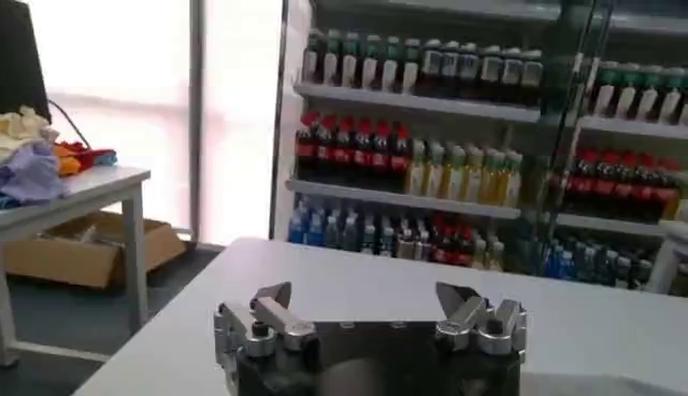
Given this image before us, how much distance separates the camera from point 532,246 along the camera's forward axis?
1.247 metres

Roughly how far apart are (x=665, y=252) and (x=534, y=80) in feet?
2.327

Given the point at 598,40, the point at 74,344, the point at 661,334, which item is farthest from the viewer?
the point at 74,344

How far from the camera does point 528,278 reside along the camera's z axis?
59.9cm

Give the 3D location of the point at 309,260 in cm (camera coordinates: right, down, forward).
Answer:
(-5.8, 9.4, 57.1)

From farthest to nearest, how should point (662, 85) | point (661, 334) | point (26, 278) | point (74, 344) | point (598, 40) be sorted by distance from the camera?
1. point (26, 278)
2. point (74, 344)
3. point (662, 85)
4. point (598, 40)
5. point (661, 334)

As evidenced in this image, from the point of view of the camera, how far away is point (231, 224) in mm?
2136

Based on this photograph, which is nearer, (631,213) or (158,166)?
(631,213)

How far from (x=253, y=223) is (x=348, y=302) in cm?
174.6

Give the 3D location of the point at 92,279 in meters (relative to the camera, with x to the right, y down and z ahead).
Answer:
(-1.215, 0.369, 1.695)

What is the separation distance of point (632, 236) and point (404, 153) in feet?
3.415

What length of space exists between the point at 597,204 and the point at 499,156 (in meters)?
0.427

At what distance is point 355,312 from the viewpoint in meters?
0.450

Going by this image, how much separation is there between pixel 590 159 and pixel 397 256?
31.54 inches

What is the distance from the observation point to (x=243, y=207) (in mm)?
2100

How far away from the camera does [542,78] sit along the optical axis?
4.149 ft

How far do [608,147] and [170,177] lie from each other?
7.436ft

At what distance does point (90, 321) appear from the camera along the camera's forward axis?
156.1 centimetres

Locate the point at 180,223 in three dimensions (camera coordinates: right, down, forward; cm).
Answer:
(-101.4, 12.7, 217.2)

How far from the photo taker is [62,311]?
1.604 m

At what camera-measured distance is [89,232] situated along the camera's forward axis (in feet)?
6.382

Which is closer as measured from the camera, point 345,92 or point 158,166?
point 345,92

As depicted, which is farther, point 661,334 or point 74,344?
point 74,344
